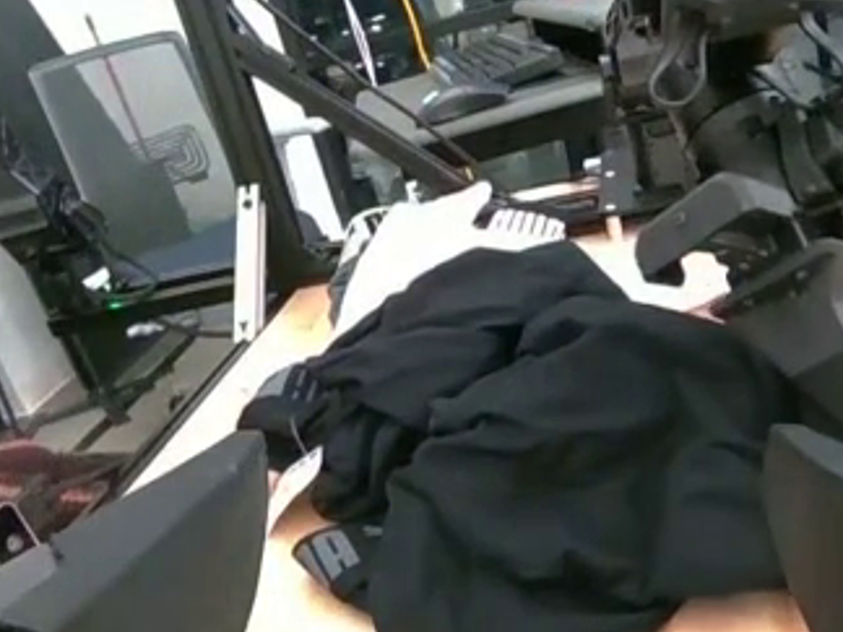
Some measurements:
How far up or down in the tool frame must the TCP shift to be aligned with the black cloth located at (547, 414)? down: 0.102 m
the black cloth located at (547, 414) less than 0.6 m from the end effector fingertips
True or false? true
